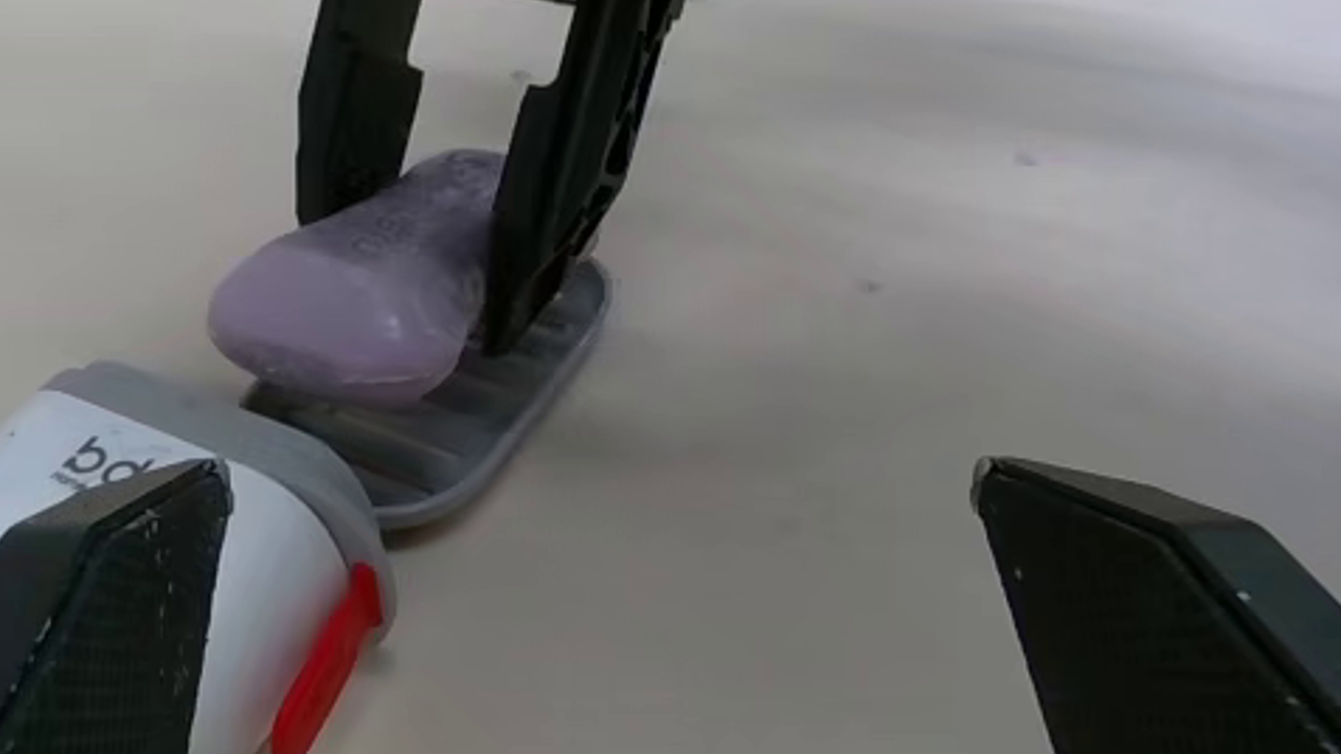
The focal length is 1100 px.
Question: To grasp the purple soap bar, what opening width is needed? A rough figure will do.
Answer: Best guess: 5 cm.

